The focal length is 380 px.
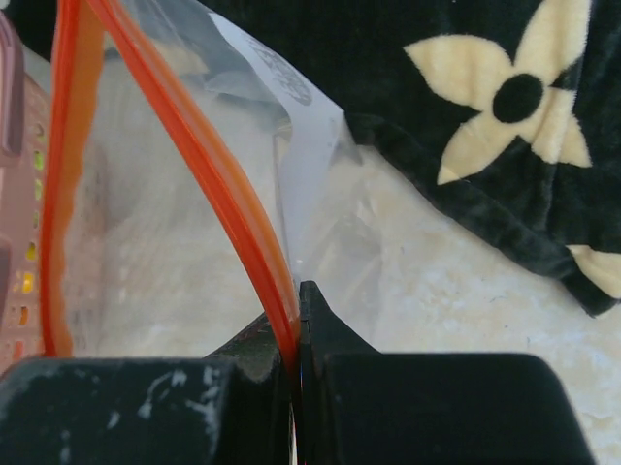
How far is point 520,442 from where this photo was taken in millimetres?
30

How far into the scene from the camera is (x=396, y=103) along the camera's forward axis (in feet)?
1.002

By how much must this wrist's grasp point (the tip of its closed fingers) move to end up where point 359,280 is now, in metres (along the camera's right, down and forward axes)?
(0.052, 0.023, 0.222)

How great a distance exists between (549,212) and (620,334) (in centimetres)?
17.2

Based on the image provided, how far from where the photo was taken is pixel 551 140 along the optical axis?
0.263 meters

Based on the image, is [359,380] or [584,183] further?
[584,183]

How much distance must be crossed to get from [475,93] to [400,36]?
0.067m

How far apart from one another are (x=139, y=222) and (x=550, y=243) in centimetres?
38.5

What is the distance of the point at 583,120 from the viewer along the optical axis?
0.255 meters

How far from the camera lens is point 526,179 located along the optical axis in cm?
29.0

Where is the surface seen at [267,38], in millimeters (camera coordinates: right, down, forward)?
(-35, -162, 310)

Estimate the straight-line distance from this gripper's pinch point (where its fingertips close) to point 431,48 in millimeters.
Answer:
204

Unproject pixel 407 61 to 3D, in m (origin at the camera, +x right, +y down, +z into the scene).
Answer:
(0.069, -0.125, 0.271)

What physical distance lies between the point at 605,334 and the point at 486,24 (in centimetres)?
31.4

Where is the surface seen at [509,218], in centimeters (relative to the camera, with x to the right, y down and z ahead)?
(17.2, -1.5, 32.5)

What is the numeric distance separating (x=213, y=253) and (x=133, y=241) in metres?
0.083

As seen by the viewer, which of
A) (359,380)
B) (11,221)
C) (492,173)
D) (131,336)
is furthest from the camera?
(131,336)

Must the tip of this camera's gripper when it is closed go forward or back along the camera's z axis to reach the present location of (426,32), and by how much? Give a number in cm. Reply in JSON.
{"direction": "forward", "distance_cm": 10.6}

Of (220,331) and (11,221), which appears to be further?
(220,331)

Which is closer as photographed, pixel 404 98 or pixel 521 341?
pixel 404 98

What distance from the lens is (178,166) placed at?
1.304ft

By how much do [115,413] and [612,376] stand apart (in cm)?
46.1

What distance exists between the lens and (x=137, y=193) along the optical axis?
15.38 inches

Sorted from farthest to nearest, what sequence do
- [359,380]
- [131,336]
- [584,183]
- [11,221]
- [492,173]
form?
[131,336]
[492,173]
[584,183]
[11,221]
[359,380]

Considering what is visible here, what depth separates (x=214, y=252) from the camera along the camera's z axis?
37.9cm

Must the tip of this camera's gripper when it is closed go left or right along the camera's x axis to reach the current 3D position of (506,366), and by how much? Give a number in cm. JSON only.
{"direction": "right", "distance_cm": 2.1}

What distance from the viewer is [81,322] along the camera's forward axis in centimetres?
34.7
